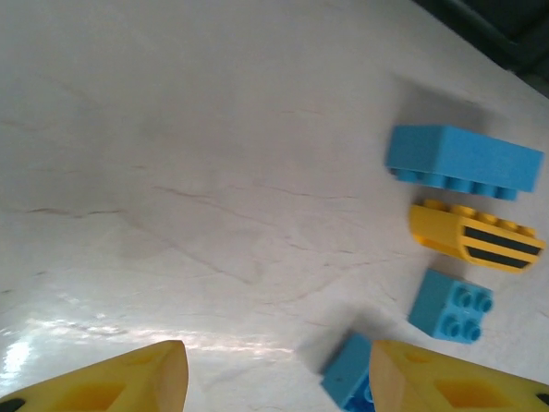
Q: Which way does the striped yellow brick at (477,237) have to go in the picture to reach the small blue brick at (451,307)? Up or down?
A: down
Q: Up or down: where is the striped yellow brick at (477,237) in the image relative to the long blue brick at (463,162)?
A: down
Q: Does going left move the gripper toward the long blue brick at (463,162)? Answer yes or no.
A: no
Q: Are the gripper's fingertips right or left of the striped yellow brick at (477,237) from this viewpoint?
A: left
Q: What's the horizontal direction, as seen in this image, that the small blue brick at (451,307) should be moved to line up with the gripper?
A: left
